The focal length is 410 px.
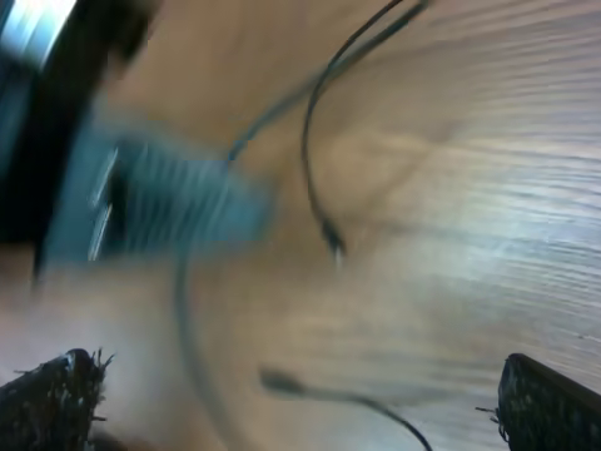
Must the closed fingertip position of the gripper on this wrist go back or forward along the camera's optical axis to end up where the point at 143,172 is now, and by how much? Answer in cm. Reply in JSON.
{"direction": "forward", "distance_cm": 6.3}

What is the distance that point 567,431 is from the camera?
70mm

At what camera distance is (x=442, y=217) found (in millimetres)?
319

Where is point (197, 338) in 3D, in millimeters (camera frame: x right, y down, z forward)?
(-108, 118, 425)

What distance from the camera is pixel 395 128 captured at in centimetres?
34.5

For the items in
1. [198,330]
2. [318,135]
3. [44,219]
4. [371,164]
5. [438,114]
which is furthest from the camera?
[198,330]

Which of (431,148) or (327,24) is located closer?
(431,148)

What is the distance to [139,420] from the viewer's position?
455mm

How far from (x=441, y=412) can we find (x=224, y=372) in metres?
0.208

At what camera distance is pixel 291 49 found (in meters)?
0.404

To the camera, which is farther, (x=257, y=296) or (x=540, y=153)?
(x=257, y=296)

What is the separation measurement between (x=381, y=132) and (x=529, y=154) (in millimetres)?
116

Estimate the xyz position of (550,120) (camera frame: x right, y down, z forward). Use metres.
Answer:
(0.181, -0.076, 0.290)

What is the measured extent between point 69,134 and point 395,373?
0.283 metres

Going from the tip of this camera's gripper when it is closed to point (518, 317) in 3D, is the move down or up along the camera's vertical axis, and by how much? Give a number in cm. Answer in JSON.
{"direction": "down", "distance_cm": 3.2}

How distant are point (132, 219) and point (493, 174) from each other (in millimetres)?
260

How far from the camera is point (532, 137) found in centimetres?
29.4

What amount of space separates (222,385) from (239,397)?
23mm

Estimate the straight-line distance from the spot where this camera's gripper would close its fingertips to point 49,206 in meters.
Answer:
0.123

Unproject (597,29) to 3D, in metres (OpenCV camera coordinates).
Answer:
(0.210, -0.138, 0.281)

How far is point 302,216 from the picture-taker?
379 millimetres

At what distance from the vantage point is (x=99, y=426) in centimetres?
48.6

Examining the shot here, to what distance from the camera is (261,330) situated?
389 mm

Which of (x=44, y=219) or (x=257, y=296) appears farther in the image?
(x=257, y=296)

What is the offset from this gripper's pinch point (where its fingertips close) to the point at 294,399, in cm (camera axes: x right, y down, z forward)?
(-0.6, 12.2, 27.1)

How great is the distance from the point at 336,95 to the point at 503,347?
252 millimetres

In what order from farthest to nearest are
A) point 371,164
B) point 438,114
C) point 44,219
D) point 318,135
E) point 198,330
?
point 198,330
point 318,135
point 371,164
point 438,114
point 44,219
